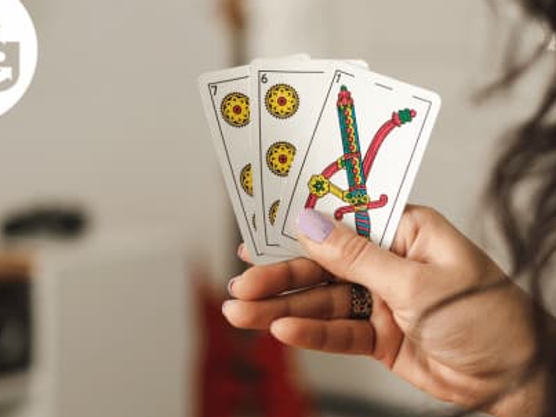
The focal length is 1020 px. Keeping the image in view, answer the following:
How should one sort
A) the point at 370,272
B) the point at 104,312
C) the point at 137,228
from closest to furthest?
the point at 370,272
the point at 104,312
the point at 137,228

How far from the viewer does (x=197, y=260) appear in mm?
3442

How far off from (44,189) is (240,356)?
753 millimetres

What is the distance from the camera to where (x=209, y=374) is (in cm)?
299

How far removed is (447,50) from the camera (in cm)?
328

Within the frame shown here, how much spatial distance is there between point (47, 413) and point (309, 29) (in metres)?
1.71

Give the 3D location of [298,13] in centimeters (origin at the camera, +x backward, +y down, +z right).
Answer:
(-355, -68, 7)

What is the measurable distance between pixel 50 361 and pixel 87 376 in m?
0.11

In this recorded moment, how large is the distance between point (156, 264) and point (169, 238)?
9cm

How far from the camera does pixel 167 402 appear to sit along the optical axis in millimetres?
2665

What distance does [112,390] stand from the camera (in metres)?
2.51

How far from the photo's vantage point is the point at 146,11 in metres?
3.23

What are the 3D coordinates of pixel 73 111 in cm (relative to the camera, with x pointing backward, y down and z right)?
(-300, -29, -60)

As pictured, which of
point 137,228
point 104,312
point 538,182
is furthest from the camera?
point 137,228

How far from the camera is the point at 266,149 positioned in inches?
38.4

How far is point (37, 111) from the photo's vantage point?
289cm

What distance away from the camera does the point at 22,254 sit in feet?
7.66

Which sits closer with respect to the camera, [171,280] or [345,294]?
[345,294]

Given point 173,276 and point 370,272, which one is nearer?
point 370,272

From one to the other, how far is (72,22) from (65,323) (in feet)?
3.37

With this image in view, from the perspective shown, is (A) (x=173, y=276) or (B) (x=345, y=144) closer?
(B) (x=345, y=144)

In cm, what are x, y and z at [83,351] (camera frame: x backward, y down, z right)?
(-242, 34, -46)

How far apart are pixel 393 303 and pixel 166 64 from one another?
250cm
